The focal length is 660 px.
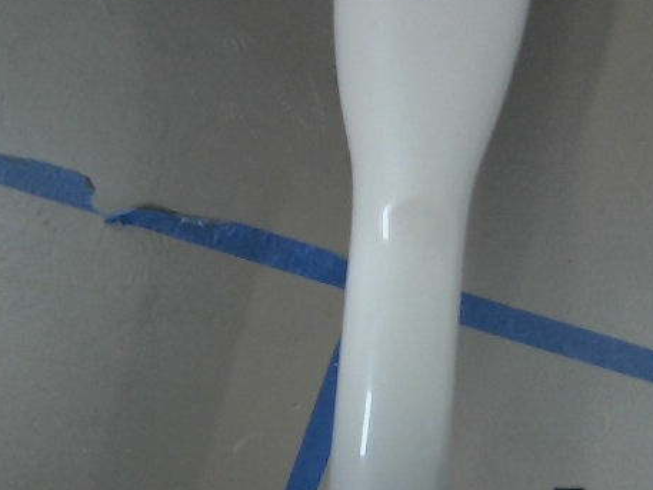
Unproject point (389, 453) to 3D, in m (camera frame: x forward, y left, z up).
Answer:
(0.124, -0.012, -0.040)

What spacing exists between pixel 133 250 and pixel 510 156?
0.356 feet

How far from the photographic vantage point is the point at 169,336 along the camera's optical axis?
19.6 centimetres

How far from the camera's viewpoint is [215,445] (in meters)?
0.204

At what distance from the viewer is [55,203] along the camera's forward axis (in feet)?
0.612

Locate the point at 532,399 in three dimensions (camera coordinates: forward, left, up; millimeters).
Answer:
(199, -62, -47)

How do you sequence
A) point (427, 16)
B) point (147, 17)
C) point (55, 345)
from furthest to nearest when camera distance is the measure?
point (55, 345), point (147, 17), point (427, 16)

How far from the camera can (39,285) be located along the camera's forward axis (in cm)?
19.2

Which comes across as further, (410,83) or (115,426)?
(115,426)

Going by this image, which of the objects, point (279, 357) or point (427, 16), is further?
point (279, 357)

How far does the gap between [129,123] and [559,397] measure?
148mm

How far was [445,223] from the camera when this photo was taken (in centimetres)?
12.9

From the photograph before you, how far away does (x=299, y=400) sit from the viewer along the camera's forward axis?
200mm

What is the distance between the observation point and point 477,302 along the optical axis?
0.191 metres

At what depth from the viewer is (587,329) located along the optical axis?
193mm

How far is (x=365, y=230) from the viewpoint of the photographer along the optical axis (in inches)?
5.21

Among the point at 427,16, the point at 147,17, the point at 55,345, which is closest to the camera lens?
the point at 427,16

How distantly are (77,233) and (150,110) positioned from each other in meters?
0.041

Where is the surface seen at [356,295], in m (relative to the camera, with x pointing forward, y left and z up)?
(0.132, -0.006, -0.010)

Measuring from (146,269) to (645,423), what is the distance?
0.516ft

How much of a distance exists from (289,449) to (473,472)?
58 millimetres

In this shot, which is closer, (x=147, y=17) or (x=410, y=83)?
(x=410, y=83)

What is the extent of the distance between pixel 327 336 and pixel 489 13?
10.3cm
